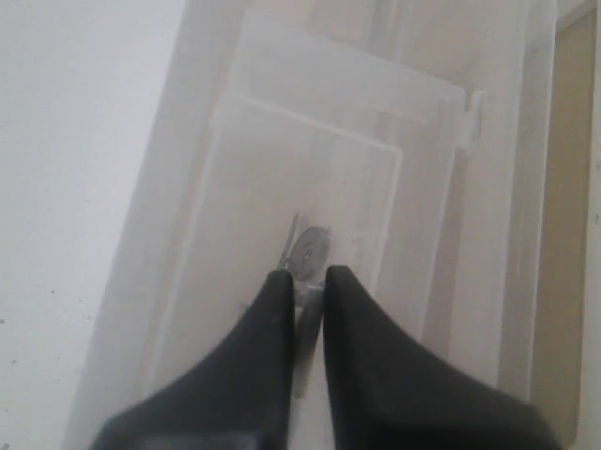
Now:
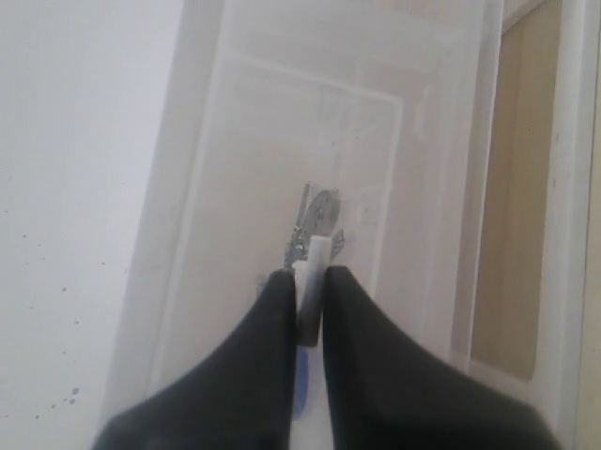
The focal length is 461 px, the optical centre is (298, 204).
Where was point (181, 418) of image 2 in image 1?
on the gripper
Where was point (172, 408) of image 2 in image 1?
on the gripper
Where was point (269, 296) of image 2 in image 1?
on the gripper
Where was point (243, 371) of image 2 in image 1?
on the gripper
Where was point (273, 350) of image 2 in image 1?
on the gripper
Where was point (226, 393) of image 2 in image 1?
on the gripper
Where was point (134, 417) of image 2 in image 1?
on the gripper
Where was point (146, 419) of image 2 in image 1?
on the gripper
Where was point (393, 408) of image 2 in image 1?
on the gripper
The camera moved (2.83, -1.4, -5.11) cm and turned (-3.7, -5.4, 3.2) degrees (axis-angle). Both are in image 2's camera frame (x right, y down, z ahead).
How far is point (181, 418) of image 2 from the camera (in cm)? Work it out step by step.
In image 1: it moves with the camera, so can't triangulate
Depth by eye ~ 5.5 cm
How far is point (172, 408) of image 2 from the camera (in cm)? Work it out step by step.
In image 1: it moves with the camera, so can't triangulate
Depth by eye ~ 5.8 cm
